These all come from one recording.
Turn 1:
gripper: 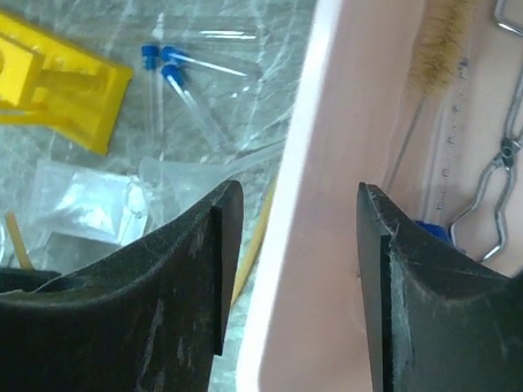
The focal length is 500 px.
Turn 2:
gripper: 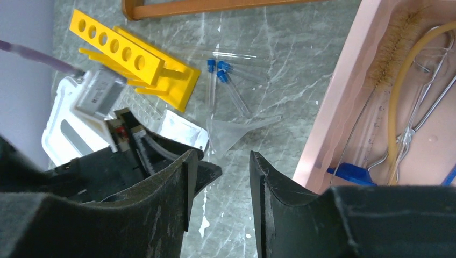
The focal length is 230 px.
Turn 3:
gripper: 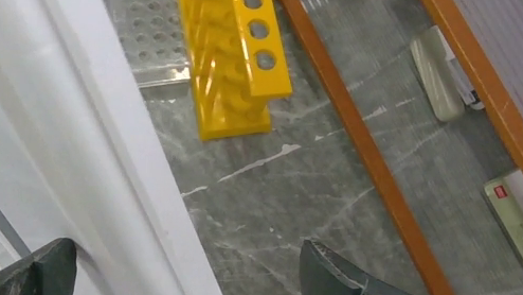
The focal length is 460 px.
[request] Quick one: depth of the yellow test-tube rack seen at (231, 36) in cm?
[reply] 43.3 centimetres
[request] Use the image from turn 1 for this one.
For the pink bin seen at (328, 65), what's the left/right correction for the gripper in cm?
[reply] right by 0.9 centimetres
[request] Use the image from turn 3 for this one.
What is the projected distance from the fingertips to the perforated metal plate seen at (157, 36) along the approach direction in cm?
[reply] 38.3 centimetres
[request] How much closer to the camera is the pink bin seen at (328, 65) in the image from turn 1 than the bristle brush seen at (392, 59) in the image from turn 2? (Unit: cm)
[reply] 4.4 centimetres
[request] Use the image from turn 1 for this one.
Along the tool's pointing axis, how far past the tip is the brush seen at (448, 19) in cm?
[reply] 14.9 centimetres
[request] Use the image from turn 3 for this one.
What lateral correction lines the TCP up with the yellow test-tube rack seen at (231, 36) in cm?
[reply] right by 2.8 centimetres
